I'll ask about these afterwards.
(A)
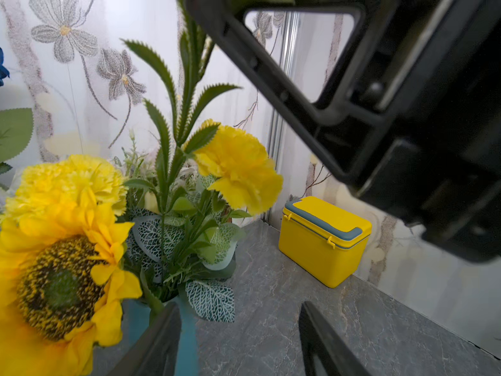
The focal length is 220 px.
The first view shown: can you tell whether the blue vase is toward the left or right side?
left
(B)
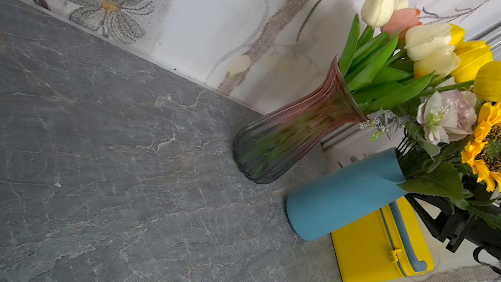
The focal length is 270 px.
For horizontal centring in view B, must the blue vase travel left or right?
left
